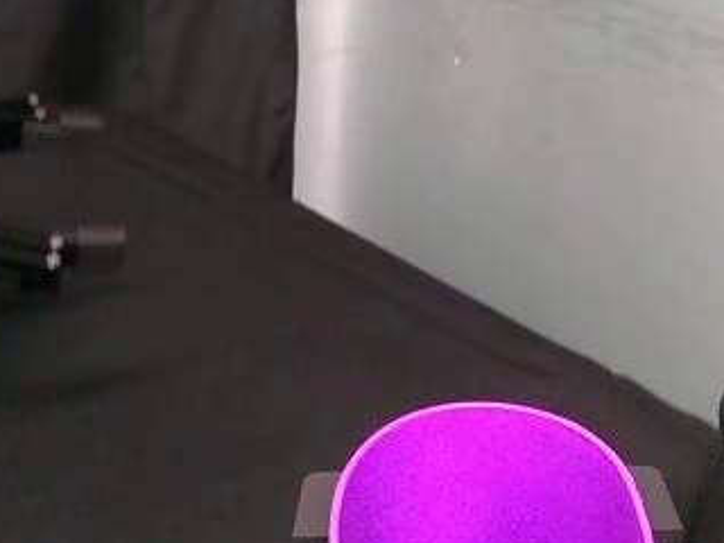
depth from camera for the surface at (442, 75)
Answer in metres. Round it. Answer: ~0.93 metres
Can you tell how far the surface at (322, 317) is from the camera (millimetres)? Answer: ~525 millimetres
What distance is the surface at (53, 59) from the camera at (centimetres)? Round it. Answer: ~84 centimetres
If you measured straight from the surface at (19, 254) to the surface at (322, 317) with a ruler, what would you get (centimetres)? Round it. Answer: ~21 centimetres
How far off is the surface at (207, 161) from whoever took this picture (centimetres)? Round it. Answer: ~75 centimetres
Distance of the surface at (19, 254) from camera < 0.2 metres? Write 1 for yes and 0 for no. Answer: 0
